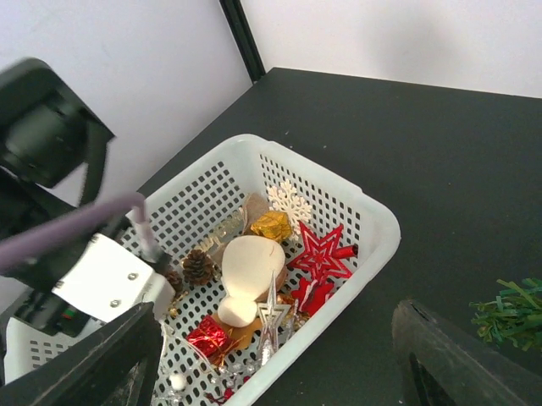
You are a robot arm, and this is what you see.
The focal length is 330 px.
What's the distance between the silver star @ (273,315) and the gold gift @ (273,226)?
About 0.107 m.
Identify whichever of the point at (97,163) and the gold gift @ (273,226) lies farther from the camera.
I'd go with the gold gift @ (273,226).
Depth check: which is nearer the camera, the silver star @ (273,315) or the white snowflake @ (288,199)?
It's the silver star.
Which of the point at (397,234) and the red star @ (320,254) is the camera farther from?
The red star @ (320,254), by depth.
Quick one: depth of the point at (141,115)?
Close to 0.629 m.
